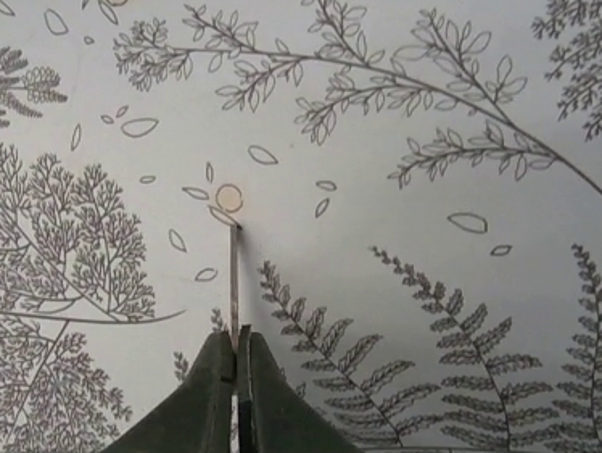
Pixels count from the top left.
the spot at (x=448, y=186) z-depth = 14.6 centimetres
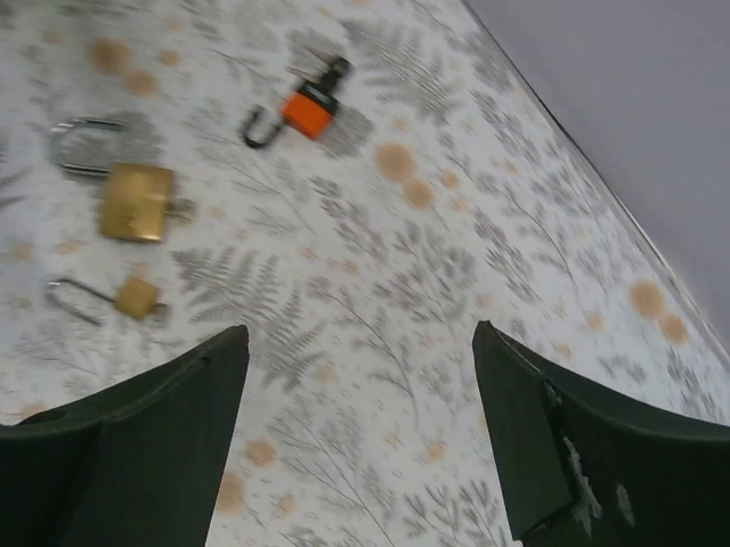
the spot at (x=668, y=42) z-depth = 36.5 centimetres
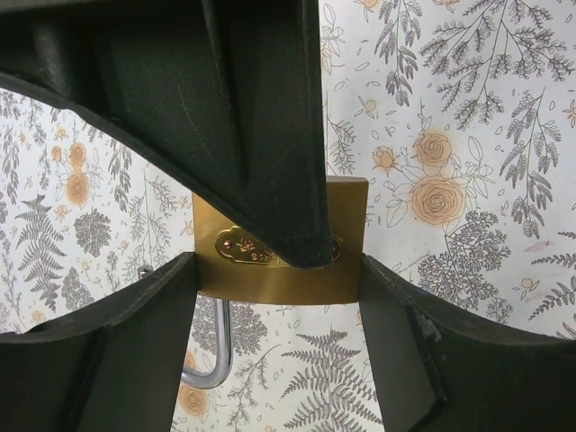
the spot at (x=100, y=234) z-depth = 42.7 centimetres
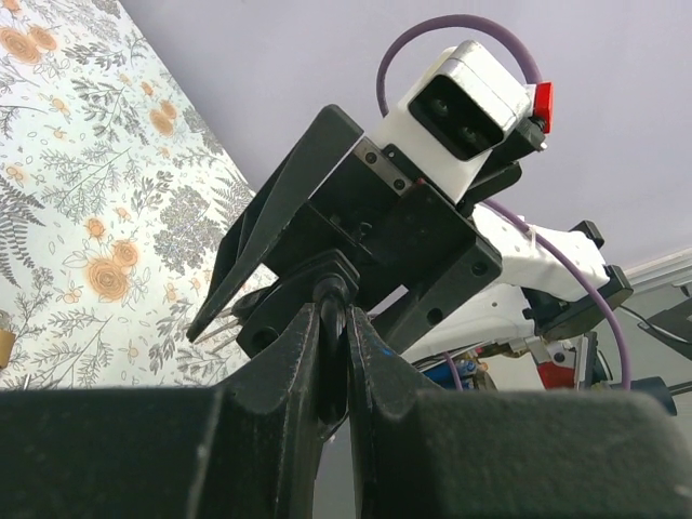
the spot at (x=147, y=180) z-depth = 52.4 centimetres
